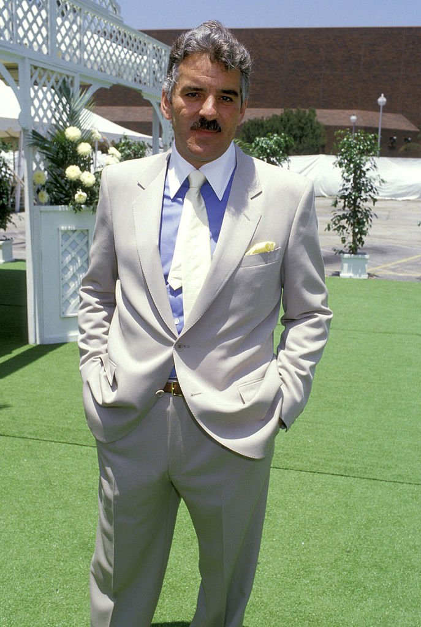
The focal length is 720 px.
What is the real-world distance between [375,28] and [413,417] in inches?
1763

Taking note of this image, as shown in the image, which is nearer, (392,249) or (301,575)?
(301,575)

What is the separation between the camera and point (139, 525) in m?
1.98

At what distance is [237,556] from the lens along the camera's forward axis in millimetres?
2033

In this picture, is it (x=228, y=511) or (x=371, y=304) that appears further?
(x=371, y=304)

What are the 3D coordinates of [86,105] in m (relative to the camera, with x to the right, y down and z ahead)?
(-1.28, -2.14, 7.46)

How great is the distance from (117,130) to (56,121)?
10912 mm

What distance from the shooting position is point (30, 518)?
340 centimetres

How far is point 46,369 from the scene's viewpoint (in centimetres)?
596

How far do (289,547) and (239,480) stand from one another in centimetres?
143

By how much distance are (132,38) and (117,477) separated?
768 centimetres

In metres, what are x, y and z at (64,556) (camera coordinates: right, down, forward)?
(-0.62, 1.03, 3.07)

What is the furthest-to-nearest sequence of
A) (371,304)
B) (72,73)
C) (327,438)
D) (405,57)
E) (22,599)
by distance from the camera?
(405,57), (371,304), (72,73), (327,438), (22,599)

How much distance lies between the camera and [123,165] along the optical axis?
204cm

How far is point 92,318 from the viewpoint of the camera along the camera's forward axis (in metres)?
2.10

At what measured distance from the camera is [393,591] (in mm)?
2877

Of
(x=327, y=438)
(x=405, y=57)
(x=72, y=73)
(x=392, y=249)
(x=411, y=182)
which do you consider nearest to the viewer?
(x=327, y=438)

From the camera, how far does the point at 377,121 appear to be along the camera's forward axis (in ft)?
144

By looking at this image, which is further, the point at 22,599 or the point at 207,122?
the point at 22,599

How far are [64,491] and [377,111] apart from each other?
148 feet

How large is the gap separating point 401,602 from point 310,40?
47340 mm

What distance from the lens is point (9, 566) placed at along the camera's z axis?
2.98m

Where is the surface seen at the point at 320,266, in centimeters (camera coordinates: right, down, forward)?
(31, -13, 203)
